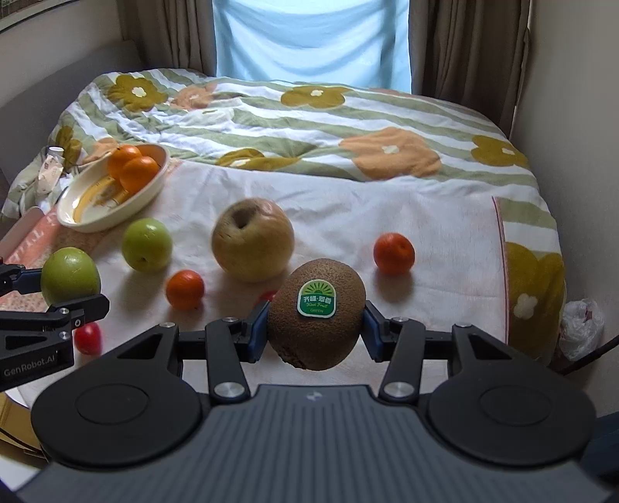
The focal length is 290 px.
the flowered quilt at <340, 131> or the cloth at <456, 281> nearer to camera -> cloth
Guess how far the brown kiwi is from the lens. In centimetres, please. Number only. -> 11.2
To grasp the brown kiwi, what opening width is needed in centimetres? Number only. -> 4.0
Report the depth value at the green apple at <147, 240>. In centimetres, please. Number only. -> 24.0
